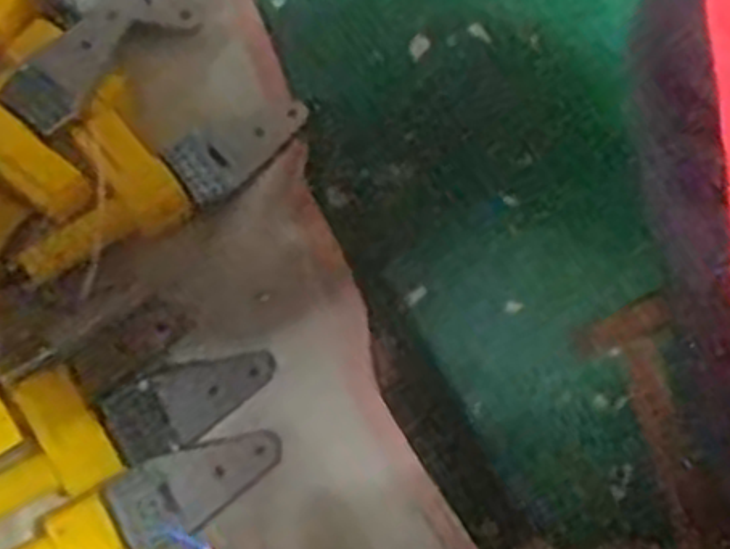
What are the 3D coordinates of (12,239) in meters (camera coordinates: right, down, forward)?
(-0.284, -0.028, 0.888)

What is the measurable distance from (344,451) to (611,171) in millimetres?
340

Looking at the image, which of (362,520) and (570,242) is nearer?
(362,520)

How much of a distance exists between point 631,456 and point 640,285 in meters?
0.149

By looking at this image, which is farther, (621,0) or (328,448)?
(621,0)

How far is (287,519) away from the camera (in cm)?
86.0

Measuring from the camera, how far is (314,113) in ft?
3.177

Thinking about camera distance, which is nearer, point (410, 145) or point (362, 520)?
point (362, 520)

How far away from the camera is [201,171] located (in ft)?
3.067

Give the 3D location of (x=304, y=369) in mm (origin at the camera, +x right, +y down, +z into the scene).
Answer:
(-50, 80, 905)

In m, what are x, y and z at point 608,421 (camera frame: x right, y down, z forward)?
(0.206, 0.123, 0.897)

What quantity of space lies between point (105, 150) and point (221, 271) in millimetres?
139

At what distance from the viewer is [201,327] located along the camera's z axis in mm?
900

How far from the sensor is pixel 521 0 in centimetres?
100.2

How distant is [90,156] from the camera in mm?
916

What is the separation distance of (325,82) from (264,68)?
56 mm

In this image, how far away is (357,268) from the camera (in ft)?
3.061

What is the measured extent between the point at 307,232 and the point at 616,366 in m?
0.289

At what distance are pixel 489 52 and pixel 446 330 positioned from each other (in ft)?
0.863

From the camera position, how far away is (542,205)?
0.951m

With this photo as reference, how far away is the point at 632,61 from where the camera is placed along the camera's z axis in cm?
96.1
